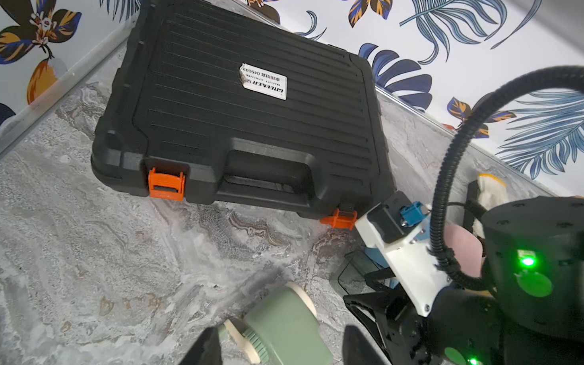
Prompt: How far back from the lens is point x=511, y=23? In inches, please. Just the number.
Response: 18.3

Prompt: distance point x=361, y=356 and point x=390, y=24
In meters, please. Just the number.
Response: 0.579

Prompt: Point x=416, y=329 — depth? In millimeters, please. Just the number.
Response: 226

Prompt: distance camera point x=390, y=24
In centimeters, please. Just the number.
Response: 52.4

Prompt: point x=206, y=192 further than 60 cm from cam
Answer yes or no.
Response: no

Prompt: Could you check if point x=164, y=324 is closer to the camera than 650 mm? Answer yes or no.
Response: yes

